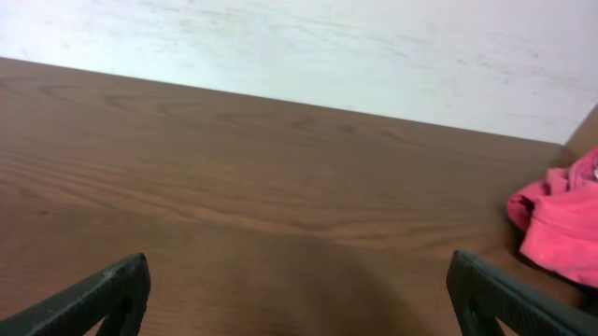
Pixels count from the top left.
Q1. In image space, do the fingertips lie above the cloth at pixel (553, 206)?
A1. no

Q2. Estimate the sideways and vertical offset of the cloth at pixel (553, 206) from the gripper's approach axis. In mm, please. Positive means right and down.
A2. [+266, +96]

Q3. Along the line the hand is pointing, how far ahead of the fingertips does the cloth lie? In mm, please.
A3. 196

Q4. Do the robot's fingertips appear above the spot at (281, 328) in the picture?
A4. yes

